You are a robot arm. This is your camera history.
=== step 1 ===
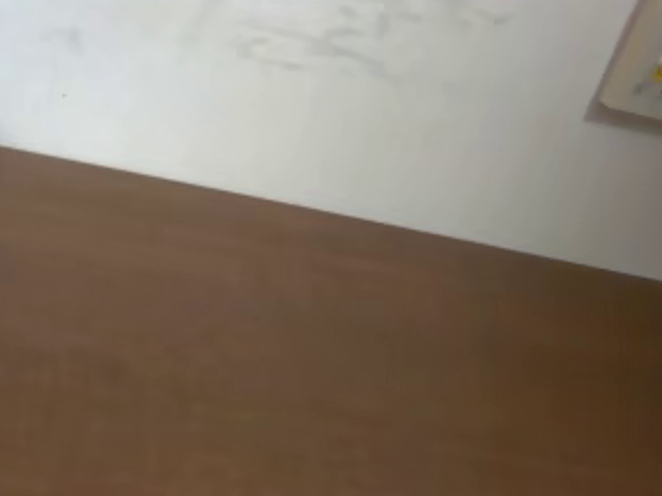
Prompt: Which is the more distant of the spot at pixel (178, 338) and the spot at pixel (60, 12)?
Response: The spot at pixel (60, 12)

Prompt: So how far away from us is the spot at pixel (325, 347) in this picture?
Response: 467 mm

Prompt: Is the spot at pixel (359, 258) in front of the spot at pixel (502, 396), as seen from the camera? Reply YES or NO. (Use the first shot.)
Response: NO

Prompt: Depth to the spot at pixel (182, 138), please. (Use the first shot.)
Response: 610 mm

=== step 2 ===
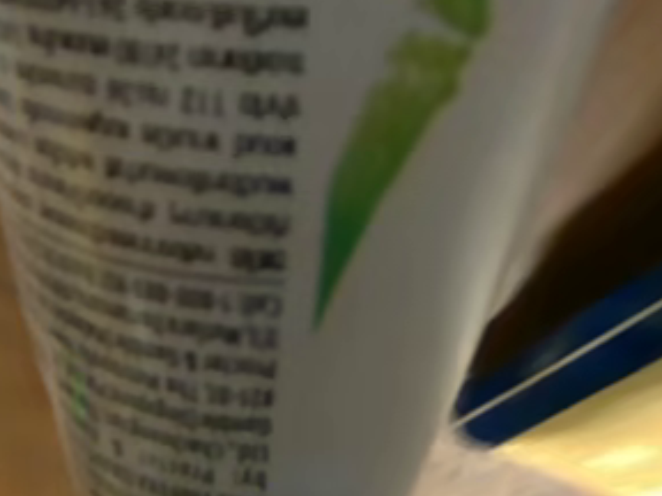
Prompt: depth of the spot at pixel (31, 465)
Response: 179 mm

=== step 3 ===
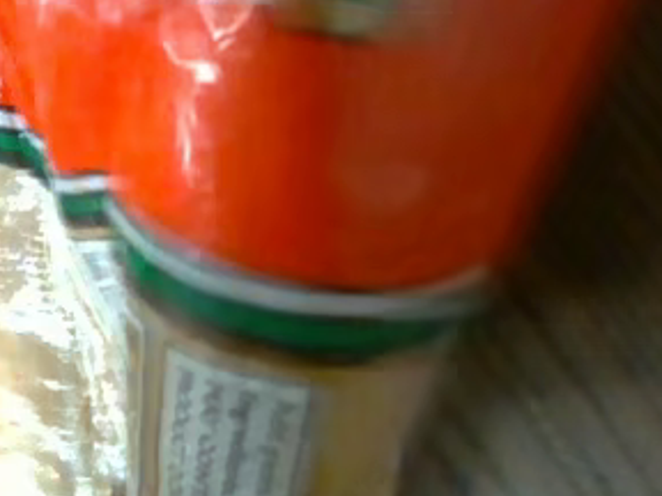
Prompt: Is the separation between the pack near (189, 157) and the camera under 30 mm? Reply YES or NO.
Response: NO

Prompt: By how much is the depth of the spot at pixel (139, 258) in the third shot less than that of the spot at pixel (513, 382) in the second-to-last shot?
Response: 100 mm

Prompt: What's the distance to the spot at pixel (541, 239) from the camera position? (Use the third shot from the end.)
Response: 705 mm

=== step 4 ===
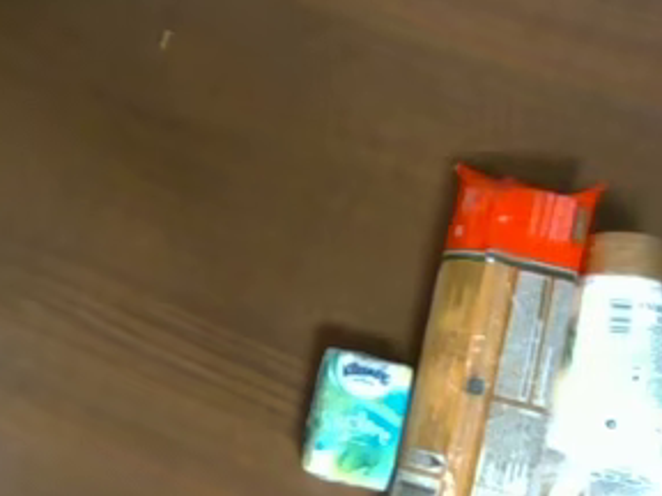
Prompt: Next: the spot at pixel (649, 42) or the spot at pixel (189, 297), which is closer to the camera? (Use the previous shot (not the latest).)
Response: The spot at pixel (189, 297)

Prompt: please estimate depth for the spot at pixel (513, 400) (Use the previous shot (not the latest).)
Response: 103 mm

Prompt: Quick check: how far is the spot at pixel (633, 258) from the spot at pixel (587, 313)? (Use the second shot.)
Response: 14 mm

